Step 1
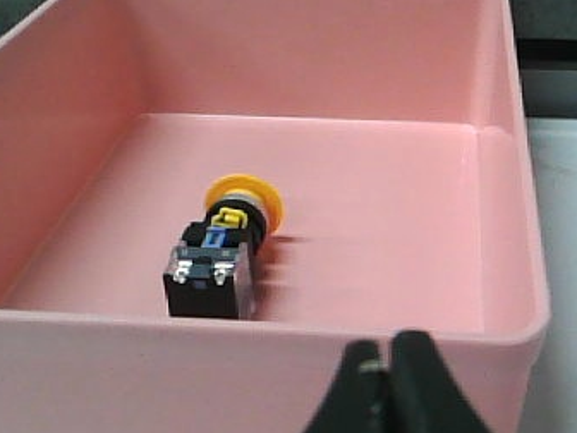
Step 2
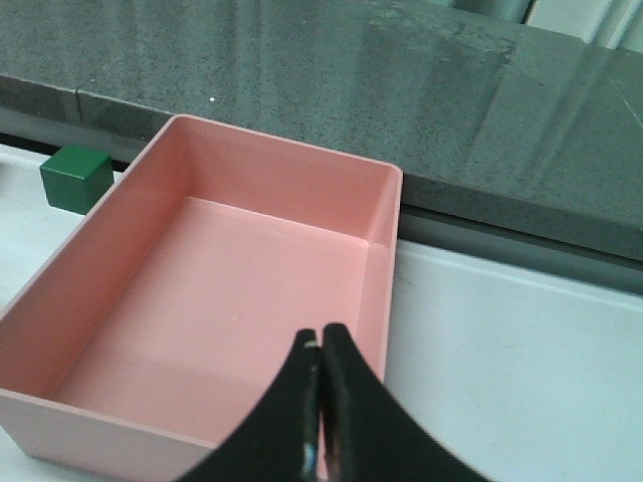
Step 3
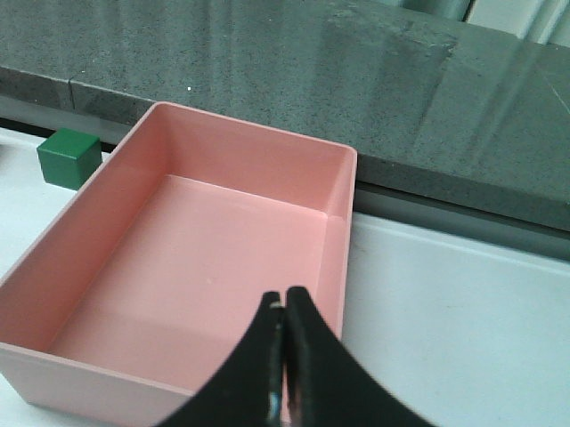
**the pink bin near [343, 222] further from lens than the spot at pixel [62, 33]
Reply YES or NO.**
NO.

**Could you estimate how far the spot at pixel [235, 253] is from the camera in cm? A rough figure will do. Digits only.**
48

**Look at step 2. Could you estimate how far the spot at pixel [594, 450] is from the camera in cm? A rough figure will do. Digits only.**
42

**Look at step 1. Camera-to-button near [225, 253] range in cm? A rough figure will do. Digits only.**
35

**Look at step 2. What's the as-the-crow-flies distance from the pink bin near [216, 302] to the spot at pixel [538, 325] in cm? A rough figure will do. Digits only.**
33

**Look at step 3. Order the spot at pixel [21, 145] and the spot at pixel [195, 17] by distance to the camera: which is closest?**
spot at pixel [21, 145]

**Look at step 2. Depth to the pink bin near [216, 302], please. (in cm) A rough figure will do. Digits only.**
46

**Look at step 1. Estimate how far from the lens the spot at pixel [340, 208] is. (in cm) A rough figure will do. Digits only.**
44

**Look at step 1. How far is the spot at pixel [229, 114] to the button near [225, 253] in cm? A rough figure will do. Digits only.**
21

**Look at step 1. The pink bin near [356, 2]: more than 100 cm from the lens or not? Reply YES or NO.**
NO.

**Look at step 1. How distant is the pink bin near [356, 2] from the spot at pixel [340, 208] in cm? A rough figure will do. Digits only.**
13

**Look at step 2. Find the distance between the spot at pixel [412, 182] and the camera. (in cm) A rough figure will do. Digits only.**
52

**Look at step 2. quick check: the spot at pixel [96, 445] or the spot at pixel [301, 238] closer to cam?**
spot at pixel [96, 445]

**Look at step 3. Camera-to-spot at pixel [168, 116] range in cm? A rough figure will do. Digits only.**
51

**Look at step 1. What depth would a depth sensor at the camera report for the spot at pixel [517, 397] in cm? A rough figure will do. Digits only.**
23

